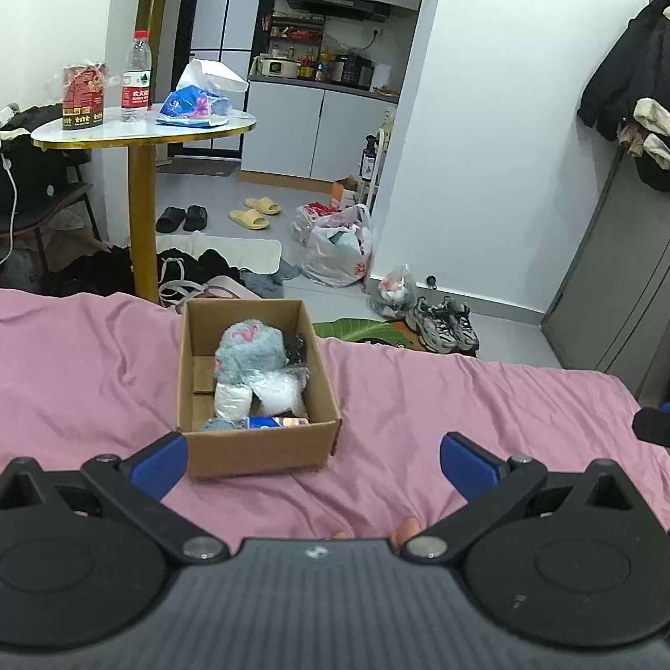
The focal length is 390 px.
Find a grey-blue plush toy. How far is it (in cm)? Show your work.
Position in the image: (250, 345)
Opposite edges: (215, 362), (282, 337)
Apparent span = √((282 - 215)² + (362 - 337)²) = 72 px
True span ≈ 8.6 cm
Depth = focal length · true span / apparent span = 390 · 8.6 / 72 = 46.6 cm
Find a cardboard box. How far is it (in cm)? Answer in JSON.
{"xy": [296, 447], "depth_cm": 35.9}
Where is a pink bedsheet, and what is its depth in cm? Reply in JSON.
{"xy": [69, 380], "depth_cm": 43.2}
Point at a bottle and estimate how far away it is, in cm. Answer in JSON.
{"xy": [135, 101], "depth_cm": 63.3}
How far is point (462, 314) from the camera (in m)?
1.343
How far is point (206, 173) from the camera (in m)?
2.449
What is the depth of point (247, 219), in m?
1.835
